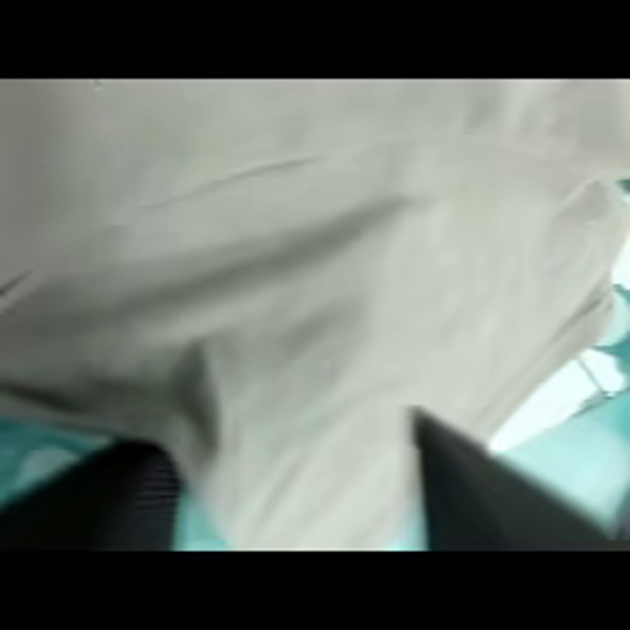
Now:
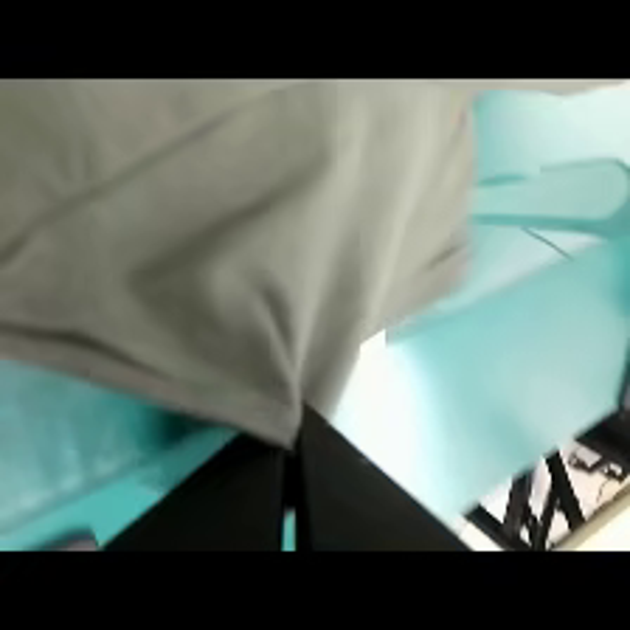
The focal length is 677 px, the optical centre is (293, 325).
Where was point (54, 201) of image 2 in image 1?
[215, 276]
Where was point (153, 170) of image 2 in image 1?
[322, 255]
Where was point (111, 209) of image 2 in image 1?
[270, 293]
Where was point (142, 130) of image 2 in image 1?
[325, 211]
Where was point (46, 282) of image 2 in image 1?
[182, 368]
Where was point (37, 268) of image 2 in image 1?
[178, 351]
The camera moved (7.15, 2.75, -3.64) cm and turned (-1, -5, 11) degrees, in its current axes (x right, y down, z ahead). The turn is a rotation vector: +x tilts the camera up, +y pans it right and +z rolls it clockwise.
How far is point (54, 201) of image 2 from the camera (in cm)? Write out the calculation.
Match in image 1: (215, 276)
Lens distortion: small
Corrected for the turn = (215, 276) rotated by (1, 5, -11) degrees = (265, 275)
Shift in x = 265 - 54 = 211 px
Pixels from centre = 265 - 293 = -28 px
Depth = (focal length × move right - pixels from centre × move ahead) / shift = (677 × 7.15 - (-28) × (-3.64)) / 211 = (4840.55 - 101.92) / 211 = 4738.63 / 211 = 22.5 cm
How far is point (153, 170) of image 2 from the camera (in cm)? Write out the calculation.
Match in image 1: (322, 255)
Lens distortion: small
Corrected for the turn = (322, 255) rotated by (1, 5, -11) degrees = (366, 233)
Shift in x = 366 - 153 = 213 px
Pixels from centre = 366 - 293 = 73 px
Depth = (focal length × move right - pixels from centre × move ahead) / shift = (677 × 7.15 - 73 × (-3.64)) / 213 = (4840.55 - (-265.72)) / 213 = 5106.27 / 213 = 24.0 cm
